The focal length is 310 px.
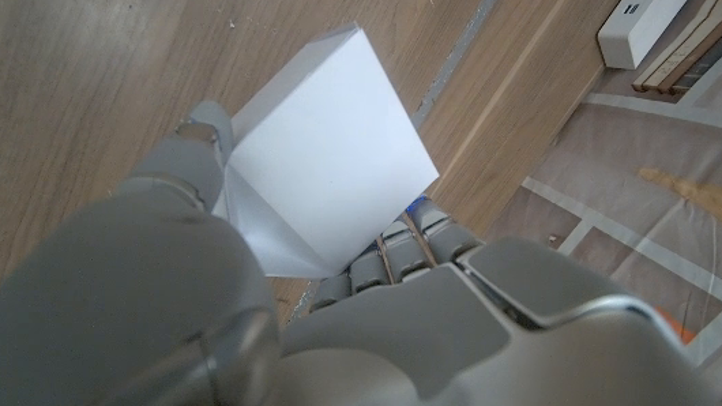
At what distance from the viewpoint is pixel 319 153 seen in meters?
0.115

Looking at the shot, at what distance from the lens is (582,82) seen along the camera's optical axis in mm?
500

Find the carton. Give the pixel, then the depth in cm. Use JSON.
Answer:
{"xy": [326, 154], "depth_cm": 11.6}

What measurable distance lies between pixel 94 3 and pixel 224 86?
9.9 centimetres

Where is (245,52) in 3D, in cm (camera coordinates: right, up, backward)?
(-10.8, 12.9, -29.0)

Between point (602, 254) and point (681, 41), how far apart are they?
30.4 cm

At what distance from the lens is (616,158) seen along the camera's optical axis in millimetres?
441

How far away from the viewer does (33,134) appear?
25.0 cm

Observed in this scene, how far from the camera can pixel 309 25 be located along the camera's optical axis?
30.4 cm

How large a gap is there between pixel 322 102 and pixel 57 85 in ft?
0.881

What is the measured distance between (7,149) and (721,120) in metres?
0.728

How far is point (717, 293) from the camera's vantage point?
0.322 m

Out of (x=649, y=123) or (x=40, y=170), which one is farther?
(x=649, y=123)

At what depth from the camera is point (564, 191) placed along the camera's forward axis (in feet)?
1.580

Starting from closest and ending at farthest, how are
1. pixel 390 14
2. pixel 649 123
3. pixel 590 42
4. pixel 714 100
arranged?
pixel 390 14
pixel 714 100
pixel 649 123
pixel 590 42

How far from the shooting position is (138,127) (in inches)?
10.92

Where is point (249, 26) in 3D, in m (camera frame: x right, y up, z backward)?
(-0.101, 0.147, -0.284)

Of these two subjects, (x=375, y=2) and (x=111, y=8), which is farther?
(x=375, y=2)
